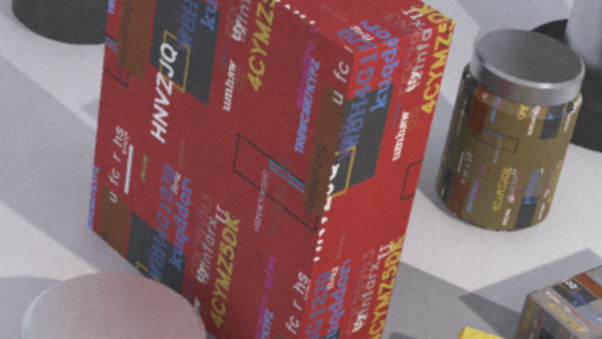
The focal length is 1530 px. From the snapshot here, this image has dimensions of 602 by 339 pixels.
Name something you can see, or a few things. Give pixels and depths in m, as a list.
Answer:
- jar [510,130]: 0.846 m

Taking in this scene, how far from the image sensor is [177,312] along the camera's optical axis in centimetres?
73.0

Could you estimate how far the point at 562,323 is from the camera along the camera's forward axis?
30.20 inches

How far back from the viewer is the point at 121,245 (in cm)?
81.2

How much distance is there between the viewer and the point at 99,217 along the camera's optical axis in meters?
0.82

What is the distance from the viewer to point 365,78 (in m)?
0.65

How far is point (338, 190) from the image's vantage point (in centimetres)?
67.9

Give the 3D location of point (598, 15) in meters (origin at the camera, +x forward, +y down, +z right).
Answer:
(0.964, -0.098, 0.189)

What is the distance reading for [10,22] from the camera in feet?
3.30

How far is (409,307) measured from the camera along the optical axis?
0.82 meters
